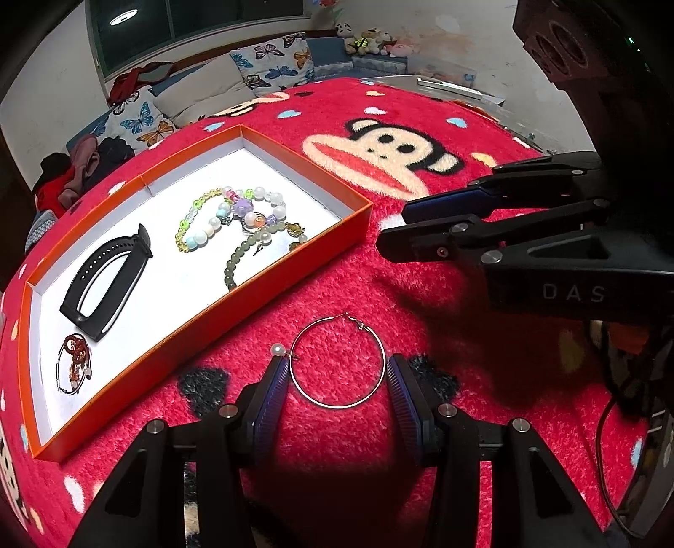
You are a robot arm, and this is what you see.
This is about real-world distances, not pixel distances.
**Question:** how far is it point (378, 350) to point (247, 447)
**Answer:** 8cm

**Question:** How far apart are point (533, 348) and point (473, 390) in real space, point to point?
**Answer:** 5cm

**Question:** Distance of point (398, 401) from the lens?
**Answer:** 10cm

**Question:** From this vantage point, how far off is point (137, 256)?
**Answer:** 15cm

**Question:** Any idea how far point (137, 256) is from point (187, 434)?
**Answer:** 15cm

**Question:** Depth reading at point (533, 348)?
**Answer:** 12cm

